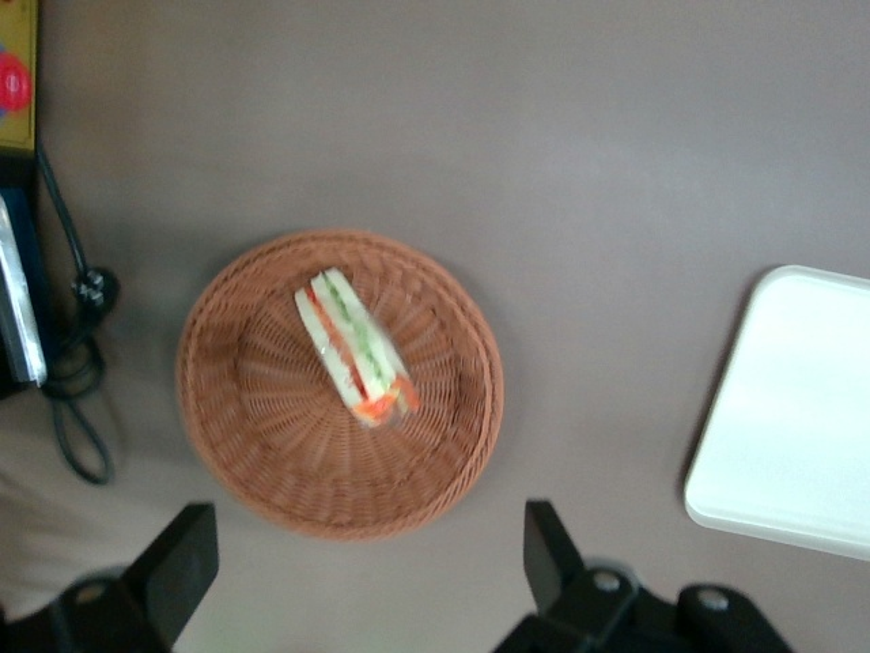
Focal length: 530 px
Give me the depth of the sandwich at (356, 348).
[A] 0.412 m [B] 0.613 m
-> A
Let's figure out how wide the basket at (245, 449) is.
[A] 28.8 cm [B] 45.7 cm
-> A
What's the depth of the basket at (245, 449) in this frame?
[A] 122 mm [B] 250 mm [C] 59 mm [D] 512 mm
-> D
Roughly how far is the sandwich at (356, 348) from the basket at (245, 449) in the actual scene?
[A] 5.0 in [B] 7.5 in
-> B
